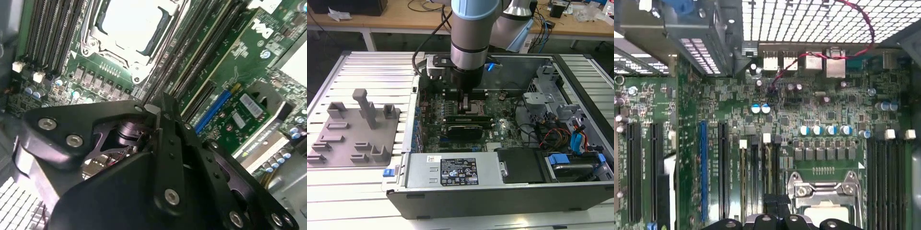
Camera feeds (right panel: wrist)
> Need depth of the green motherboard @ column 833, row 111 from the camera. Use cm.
approximately 21.4 cm
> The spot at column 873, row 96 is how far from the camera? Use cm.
approximately 21.8 cm
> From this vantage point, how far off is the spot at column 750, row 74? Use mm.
approximately 209 mm
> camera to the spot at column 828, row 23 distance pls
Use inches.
approximately 5.6 in
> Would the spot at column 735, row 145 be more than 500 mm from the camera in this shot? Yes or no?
no
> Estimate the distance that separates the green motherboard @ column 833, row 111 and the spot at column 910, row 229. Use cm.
approximately 14.1 cm
